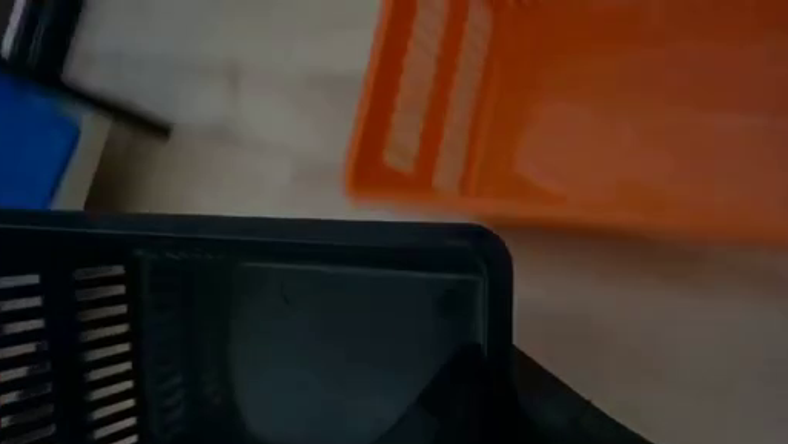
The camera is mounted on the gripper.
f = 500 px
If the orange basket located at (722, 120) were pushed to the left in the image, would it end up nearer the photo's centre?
yes
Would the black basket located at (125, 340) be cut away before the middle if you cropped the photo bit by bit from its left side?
yes
